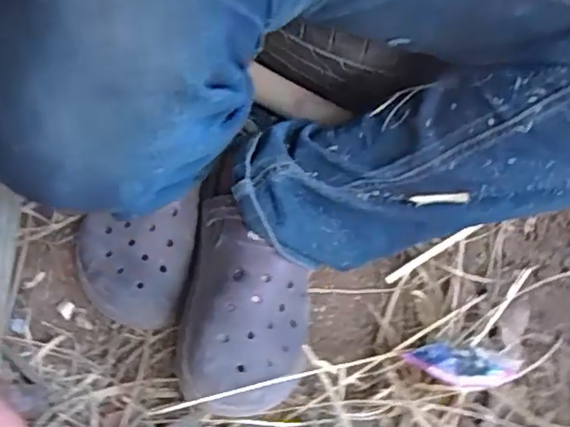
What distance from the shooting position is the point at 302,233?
50.0 centimetres

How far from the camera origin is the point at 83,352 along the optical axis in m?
0.551

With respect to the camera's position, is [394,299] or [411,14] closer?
[411,14]

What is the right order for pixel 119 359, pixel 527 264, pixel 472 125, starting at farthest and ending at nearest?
pixel 527 264, pixel 119 359, pixel 472 125

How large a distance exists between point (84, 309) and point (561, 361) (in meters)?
0.435

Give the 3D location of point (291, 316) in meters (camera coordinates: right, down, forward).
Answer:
(0.004, 0.087, 0.507)

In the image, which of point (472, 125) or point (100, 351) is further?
point (100, 351)

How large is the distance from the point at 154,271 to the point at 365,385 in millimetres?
214

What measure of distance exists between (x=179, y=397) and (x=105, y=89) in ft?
1.283

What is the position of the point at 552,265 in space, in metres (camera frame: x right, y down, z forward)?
(0.253, 0.051, 0.599)

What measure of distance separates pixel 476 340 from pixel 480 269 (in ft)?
0.271

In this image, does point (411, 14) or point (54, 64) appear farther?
point (411, 14)

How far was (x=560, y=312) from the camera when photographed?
0.572m

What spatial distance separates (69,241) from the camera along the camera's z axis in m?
0.609

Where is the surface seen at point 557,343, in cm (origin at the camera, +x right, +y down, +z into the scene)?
(23.7, 11.6, 54.7)

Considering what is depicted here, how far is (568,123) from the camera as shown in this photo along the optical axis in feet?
1.441

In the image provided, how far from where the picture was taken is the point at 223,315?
1.575 feet

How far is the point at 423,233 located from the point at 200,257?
0.202 m

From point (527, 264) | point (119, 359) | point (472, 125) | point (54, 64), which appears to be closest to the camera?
point (54, 64)

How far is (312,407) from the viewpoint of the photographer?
0.524 meters

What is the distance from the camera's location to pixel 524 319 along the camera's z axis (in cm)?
56.2

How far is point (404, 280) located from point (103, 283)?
28.0cm

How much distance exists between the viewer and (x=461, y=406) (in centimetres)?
51.0
